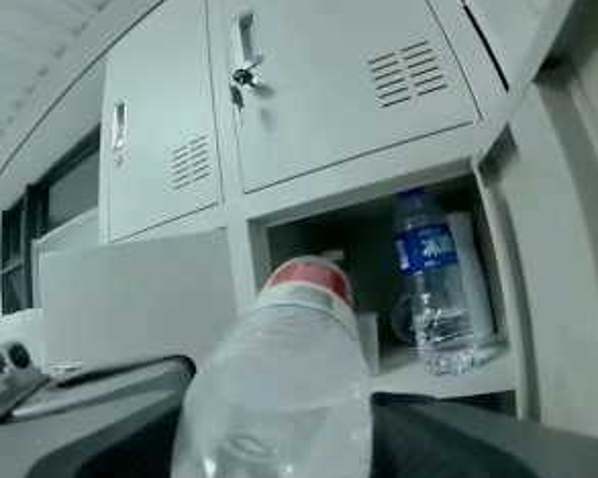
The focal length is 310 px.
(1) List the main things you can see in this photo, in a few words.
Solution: Lockers, plastic bottles, a key, gripper fingers
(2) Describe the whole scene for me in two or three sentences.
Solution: A gripper holds a clear plastic bottle in front of a bank of pale metal lockers. One compartment is open, and a bottle with a blue label stands inside it with other items. A key hangs from the lock of a closed door above.
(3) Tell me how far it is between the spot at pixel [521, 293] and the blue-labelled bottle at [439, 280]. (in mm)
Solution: 103 millimeters
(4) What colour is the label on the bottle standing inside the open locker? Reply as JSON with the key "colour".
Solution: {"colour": "blue"}
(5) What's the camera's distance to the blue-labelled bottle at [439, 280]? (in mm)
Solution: 328 millimeters
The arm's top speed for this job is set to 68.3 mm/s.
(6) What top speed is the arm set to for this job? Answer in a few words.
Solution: 68.3 mm/s
